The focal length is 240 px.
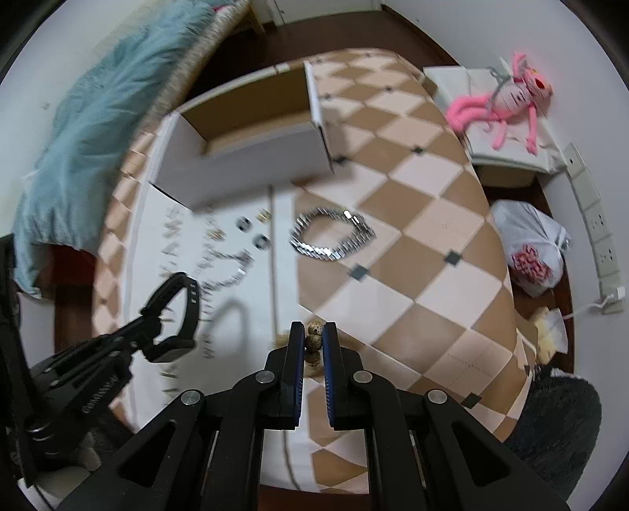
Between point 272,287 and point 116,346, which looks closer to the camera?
point 116,346

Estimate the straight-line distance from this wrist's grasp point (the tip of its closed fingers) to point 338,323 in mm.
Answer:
69

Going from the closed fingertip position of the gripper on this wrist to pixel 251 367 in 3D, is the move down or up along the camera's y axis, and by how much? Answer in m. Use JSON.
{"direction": "down", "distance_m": 0.054}

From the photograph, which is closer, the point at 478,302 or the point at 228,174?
the point at 478,302

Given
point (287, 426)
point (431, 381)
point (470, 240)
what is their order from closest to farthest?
1. point (287, 426)
2. point (431, 381)
3. point (470, 240)

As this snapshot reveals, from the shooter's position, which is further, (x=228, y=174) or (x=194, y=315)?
(x=228, y=174)

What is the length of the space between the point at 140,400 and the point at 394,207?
37.5 centimetres

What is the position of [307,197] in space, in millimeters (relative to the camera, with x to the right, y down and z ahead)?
(-5, -68, 231)

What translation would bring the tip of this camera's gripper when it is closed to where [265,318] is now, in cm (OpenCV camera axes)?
(-4.3, 0.9, 8.1)

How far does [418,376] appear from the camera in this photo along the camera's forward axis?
16.2 cm

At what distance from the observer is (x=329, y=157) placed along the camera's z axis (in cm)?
20.6

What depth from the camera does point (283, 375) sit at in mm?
78

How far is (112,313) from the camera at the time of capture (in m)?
0.266

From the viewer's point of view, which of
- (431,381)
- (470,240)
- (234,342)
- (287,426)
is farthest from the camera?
(234,342)

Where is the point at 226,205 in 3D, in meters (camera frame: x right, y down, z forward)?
(-0.096, -0.068, 0.252)

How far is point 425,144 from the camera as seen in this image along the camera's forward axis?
0.706ft

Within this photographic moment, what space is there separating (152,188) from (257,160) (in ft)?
0.742

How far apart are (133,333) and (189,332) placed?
0.046 meters

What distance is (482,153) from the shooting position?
43.7 cm

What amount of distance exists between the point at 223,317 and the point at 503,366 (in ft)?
0.839

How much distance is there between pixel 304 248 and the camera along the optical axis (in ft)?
0.714

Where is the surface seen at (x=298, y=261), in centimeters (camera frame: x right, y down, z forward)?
(-1.3, -0.5, 21.6)

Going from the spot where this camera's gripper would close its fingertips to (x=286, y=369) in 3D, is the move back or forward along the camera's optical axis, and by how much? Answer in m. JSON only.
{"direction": "back", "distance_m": 0.049}

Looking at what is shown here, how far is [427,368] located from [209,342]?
199mm

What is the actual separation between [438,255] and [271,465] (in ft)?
0.810

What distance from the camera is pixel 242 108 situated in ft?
0.815

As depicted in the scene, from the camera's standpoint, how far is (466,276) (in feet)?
0.566
